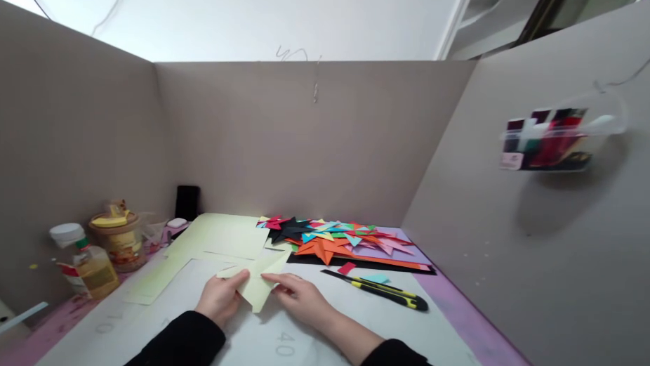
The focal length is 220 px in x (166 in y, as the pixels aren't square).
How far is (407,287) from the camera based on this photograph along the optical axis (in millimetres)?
512

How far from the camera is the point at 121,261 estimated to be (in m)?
0.362

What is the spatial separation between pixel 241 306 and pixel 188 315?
96 mm

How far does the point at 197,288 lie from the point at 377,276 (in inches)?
16.14

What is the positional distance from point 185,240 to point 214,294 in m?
0.315

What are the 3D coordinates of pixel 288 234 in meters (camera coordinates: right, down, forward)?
(-0.105, 0.200, 0.626)

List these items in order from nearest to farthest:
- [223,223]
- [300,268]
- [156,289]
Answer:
[156,289] < [300,268] < [223,223]

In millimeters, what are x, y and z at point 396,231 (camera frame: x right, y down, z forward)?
(227, 217, 792)

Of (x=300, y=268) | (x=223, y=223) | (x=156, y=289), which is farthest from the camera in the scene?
(x=223, y=223)

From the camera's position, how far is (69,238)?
258 millimetres

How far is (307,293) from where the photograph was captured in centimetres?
33.8

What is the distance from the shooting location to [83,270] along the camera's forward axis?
27.4 cm

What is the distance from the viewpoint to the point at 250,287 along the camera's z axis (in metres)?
0.353

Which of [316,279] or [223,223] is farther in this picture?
[223,223]

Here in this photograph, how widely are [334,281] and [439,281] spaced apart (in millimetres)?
260

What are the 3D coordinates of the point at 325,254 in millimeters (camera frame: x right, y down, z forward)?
(2, 241, 558)

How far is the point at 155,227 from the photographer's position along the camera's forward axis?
0.495 metres

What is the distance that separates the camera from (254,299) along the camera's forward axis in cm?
33.8

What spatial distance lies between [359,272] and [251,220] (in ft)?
1.242

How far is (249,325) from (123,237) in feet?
1.097

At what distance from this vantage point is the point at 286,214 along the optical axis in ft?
2.535
